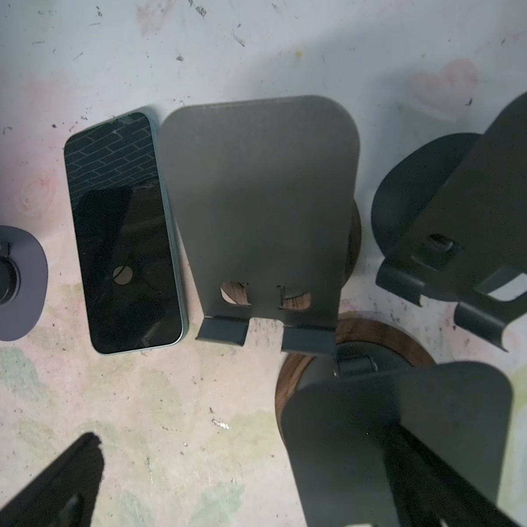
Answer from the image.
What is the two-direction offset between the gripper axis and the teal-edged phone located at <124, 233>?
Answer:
Left 7.5 cm, up 2.0 cm
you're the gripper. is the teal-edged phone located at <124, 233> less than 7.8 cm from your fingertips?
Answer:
No
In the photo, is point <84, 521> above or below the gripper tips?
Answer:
Below
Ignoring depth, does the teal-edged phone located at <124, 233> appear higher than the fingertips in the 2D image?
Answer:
Yes
